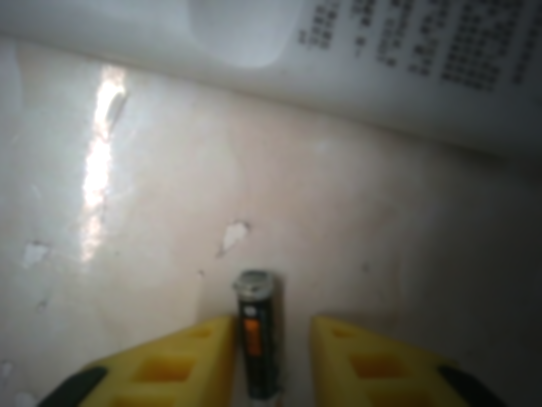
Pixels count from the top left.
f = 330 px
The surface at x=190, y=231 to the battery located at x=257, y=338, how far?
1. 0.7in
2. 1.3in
2
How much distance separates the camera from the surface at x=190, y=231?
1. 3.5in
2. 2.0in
1
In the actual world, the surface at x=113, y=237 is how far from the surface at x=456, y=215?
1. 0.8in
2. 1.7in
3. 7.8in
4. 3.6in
4
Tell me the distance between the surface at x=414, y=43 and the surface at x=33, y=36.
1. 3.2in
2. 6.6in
1
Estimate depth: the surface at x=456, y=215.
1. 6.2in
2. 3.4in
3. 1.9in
2
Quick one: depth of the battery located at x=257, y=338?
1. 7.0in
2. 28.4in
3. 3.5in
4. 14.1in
3
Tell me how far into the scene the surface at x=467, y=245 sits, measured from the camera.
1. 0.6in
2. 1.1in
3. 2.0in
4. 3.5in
4
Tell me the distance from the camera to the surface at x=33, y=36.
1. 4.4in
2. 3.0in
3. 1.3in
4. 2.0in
2
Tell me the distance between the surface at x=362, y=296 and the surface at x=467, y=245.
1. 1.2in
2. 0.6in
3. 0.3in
1
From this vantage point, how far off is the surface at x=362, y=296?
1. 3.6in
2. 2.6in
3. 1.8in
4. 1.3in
1
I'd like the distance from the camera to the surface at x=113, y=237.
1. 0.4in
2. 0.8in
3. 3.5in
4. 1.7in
3
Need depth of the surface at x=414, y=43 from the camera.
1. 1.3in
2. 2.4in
2
